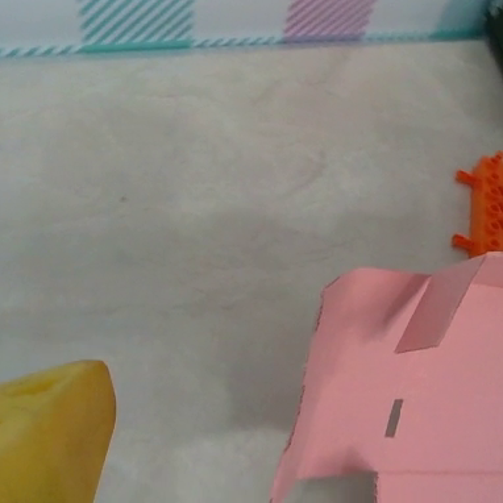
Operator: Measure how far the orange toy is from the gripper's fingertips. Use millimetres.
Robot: roughly 328 mm
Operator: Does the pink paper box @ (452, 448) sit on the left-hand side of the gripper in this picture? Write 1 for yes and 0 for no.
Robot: 0
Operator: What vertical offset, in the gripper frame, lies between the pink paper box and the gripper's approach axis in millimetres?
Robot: Moving 158 mm down aligns it.
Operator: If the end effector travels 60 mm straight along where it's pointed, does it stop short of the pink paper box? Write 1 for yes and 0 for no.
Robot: 1
